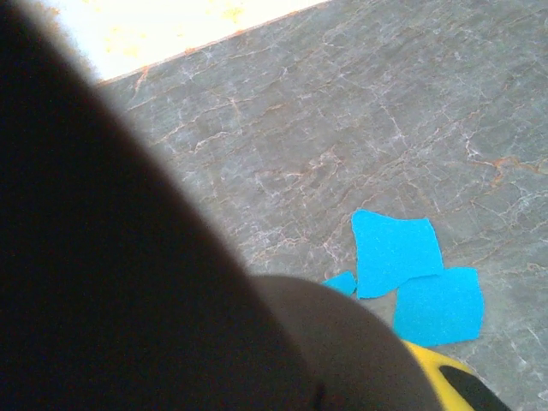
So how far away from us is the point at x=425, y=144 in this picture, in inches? Close to 11.4in.
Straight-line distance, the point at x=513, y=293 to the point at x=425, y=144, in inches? About 5.3in.
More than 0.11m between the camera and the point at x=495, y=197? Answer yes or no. Yes
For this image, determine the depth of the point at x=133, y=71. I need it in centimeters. 45.7cm from the camera.
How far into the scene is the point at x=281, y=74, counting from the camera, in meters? Maybe 0.374m.
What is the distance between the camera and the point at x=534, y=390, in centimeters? Somewhere near 20.6cm.
